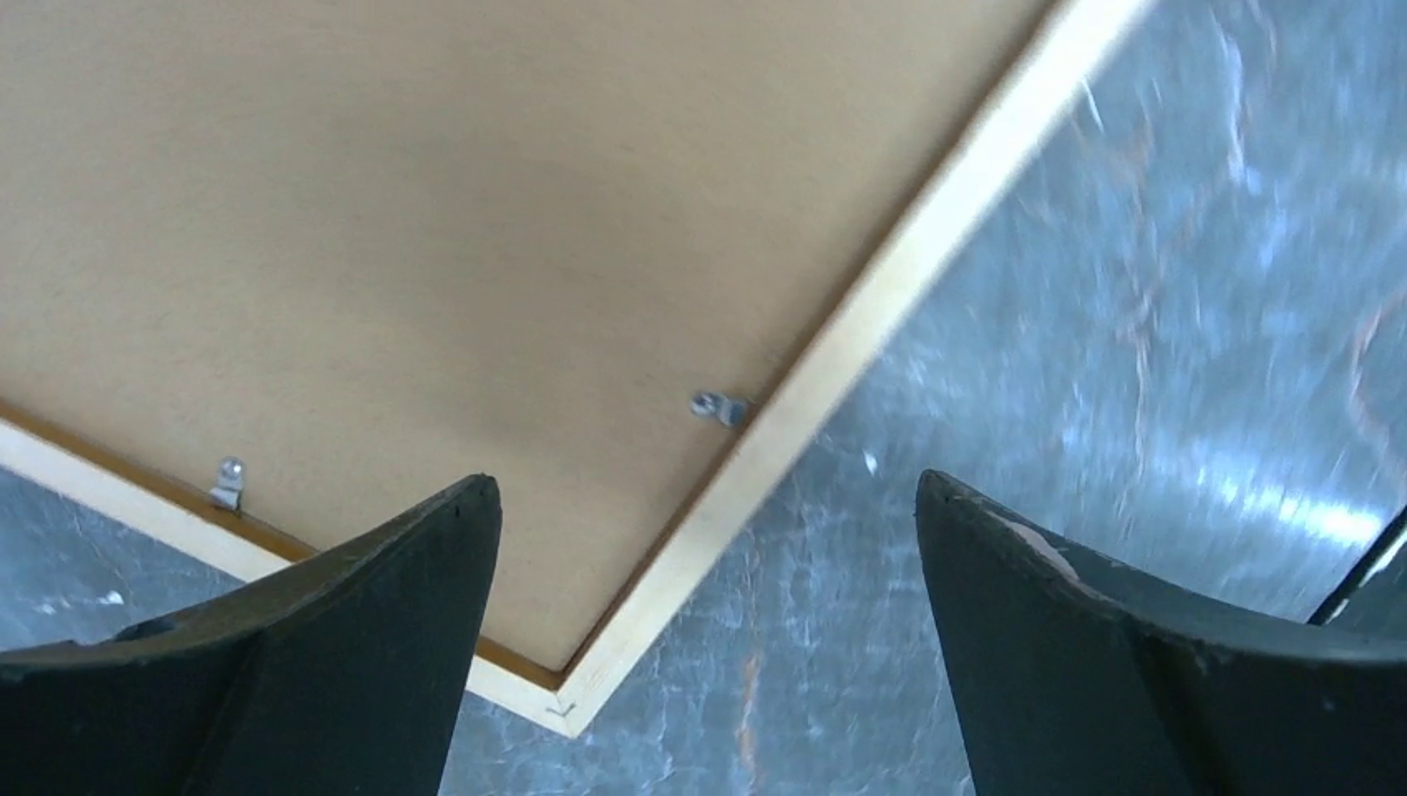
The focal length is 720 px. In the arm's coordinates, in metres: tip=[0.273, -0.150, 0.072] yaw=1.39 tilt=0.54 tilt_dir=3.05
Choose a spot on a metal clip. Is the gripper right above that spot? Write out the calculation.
Metal clip: at (710, 405)
Where the gripper would land: (716, 401)
Gap right in the picture: about -0.002 m
Gap up in the picture: about -0.001 m
Picture right, in the arm's axes = (cos(yaw), sin(yaw)) = (cos(1.39), sin(1.39)) = (0.180, 0.984)
Picture up, in the arm's axes = (-sin(yaw), cos(yaw)) = (-0.984, 0.180)
Move = gap right * picture right + gap up * picture up = -0.002 * (0.180, 0.984) + (-0.001) * (-0.984, 0.180) = (0.001, -0.002) m
New position = tip + move = (0.273, -0.150) + (0.001, -0.002) = (0.274, -0.152) m
Length of the move = sqrt(0.001^2 + (-0.002)^2) = 0.002 m
Lined up (within 0.02 m)? 0.002 < 0.02, so yes
